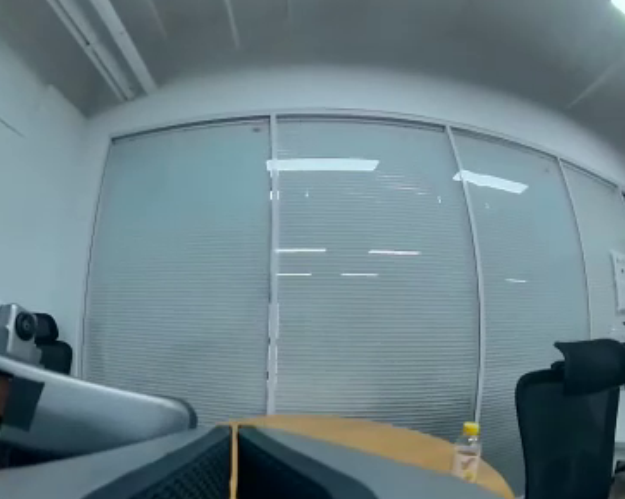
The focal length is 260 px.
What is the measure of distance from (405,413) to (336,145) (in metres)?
1.455

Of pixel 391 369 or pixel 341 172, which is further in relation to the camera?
pixel 341 172

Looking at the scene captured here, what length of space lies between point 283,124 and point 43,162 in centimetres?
147.0

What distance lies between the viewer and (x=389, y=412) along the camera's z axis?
1.152 m

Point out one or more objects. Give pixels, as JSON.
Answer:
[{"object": "bottle", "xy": [469, 448]}]

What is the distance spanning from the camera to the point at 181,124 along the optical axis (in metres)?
1.436

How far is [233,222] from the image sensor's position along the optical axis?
1.314 metres

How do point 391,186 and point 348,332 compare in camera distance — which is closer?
point 348,332

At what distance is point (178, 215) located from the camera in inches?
50.68

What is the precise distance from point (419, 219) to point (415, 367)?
75.2 cm

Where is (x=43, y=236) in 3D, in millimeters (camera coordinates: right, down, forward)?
(-1500, -147, 997)

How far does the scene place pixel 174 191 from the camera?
132.5cm

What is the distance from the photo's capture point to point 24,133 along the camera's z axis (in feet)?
2.841

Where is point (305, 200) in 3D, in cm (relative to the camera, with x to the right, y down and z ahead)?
(-3.1, -25.7, 139.7)

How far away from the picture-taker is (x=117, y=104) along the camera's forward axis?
1468 millimetres

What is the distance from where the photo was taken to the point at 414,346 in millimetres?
1253

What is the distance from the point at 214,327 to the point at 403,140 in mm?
1512

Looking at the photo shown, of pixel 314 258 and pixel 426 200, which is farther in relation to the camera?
pixel 426 200
